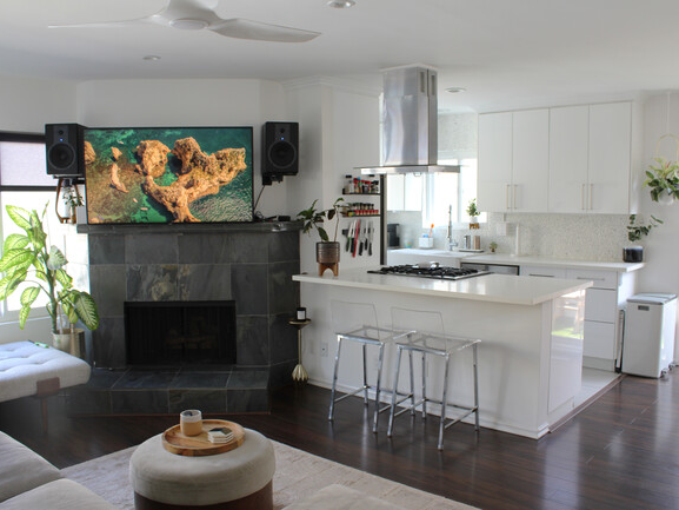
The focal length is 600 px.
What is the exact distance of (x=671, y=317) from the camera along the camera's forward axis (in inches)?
217

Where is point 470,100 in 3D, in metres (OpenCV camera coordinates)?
(1.33, -1.57, 6.04)

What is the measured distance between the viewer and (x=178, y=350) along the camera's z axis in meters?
5.16

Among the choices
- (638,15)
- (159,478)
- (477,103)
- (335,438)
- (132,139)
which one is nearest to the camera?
(159,478)

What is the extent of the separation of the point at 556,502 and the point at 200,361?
3.13 metres

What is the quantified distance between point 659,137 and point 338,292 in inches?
138

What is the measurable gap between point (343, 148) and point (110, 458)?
3015 millimetres

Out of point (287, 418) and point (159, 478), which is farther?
point (287, 418)

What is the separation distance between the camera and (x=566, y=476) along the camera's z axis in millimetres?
3380

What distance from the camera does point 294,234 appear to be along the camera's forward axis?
5212 millimetres

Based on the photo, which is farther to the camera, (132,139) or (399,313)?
(132,139)

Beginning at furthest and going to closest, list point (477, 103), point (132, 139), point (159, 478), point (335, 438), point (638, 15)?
point (477, 103) → point (132, 139) → point (335, 438) → point (638, 15) → point (159, 478)

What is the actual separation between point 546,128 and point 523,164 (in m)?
0.42

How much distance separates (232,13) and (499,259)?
3.89 m

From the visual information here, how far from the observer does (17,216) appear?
15.9ft

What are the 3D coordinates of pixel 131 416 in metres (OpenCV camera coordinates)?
(-1.55, 1.20, 4.48)

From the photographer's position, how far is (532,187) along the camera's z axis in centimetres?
612

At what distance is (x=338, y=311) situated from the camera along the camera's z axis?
14.7 ft

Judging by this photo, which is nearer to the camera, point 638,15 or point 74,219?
point 638,15

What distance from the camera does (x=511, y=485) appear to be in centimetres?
328

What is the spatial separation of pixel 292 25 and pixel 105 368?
3.25m

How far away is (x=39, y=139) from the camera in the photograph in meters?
5.26

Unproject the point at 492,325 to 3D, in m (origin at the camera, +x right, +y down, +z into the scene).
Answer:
(1.05, 0.48, 4.05)
